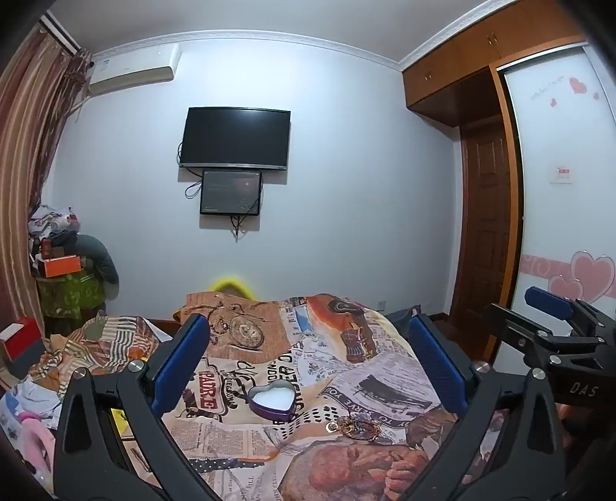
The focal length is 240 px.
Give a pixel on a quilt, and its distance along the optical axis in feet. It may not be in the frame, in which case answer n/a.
347,370, 1.7 feet
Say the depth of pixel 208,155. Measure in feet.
About 4.4 feet
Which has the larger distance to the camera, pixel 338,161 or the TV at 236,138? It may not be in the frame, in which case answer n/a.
Pixel 338,161
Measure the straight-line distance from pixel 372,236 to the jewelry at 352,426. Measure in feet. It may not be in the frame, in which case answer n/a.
About 5.3 feet
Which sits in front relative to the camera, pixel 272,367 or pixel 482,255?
Pixel 272,367
